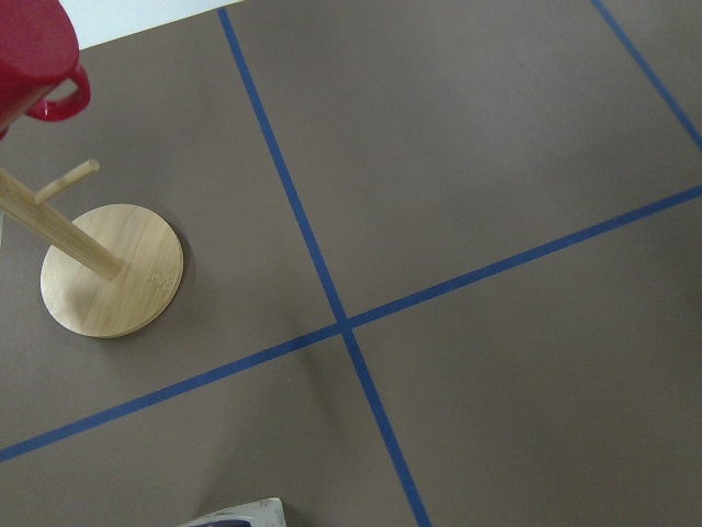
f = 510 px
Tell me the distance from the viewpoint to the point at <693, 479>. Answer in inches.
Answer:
About 15.9 in
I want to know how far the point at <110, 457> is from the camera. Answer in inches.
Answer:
About 16.5 in
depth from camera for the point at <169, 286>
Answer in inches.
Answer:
About 18.0 in
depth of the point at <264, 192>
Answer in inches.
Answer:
About 19.6 in
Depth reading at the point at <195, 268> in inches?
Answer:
About 18.7 in
